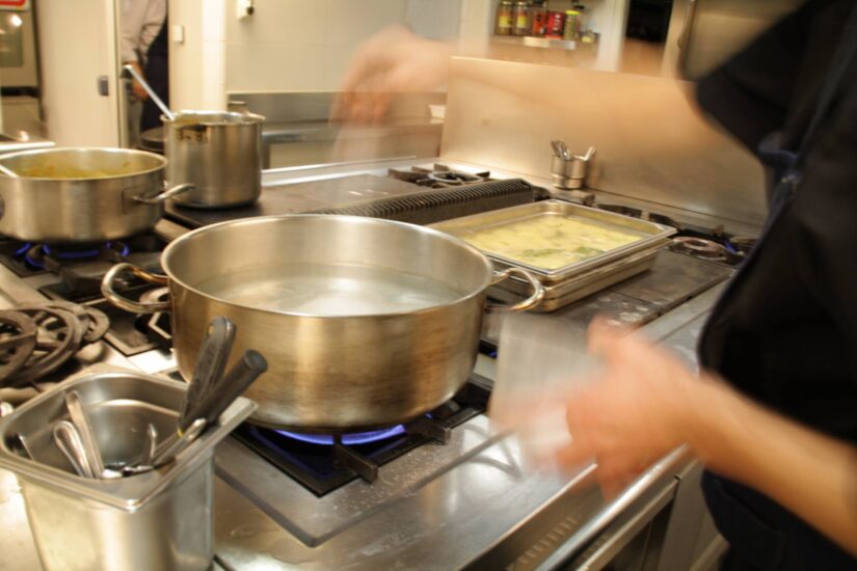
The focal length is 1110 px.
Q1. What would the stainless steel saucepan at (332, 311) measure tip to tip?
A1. The longest measurement of the stainless steel saucepan at (332, 311) is around 54 centimeters.

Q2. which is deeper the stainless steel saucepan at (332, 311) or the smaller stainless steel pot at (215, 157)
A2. Measured from the camera, the farther of the stainless steel saucepan at (332, 311) and the smaller stainless steel pot at (215, 157) is the smaller stainless steel pot.

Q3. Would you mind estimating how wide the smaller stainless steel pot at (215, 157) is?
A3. The smaller stainless steel pot at (215, 157) is approximately 22 centimeters in width.

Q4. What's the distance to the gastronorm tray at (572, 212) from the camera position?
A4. The distance from the camera to the gastronorm tray at (572, 212) is 226 centimeters.

